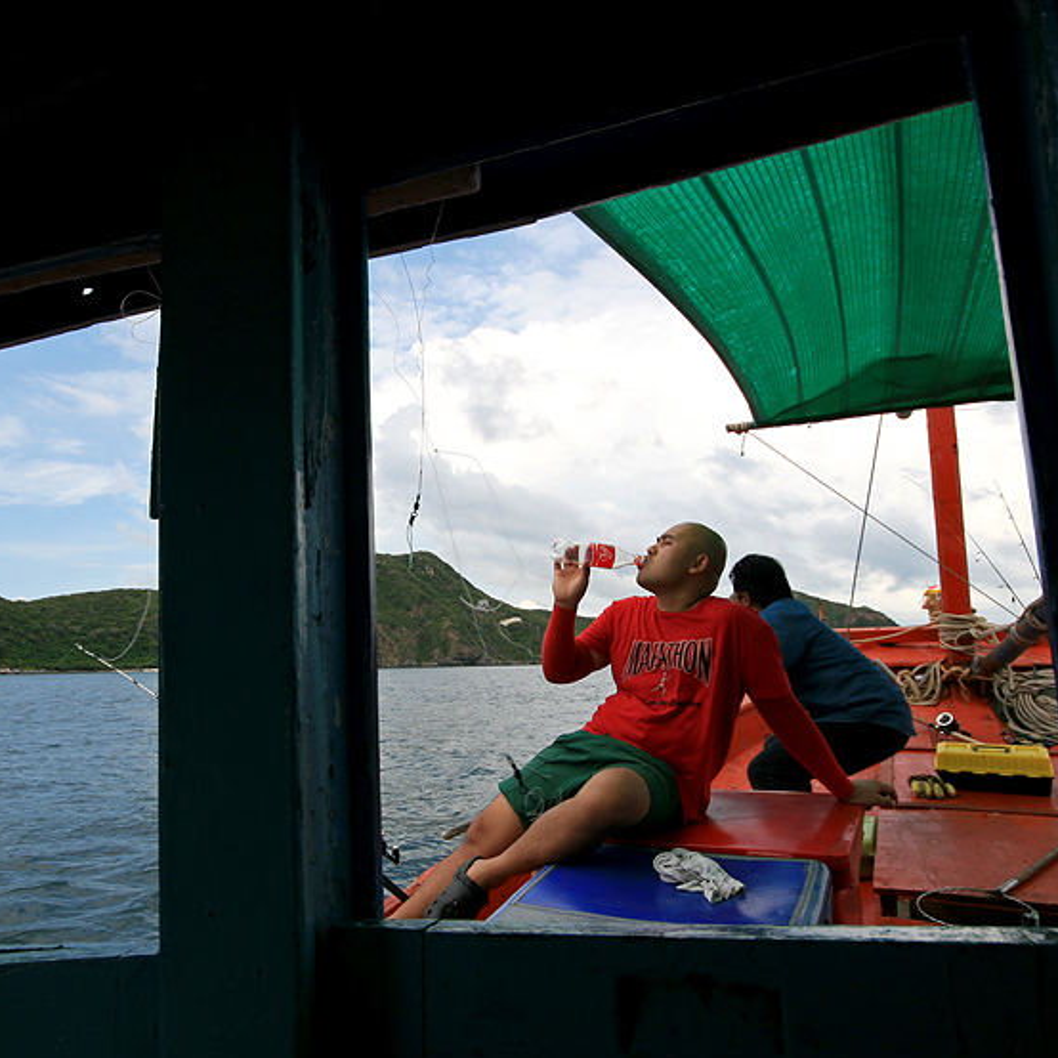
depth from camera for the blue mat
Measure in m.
I'd estimate 2.53m.

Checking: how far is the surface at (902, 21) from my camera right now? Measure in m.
1.95m, roughly.

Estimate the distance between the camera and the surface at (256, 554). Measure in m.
Maybe 1.99m.

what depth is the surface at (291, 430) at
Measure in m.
The camera is 2.00m from the surface at (291, 430).

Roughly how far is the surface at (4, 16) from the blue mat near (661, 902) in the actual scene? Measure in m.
2.69m or so.

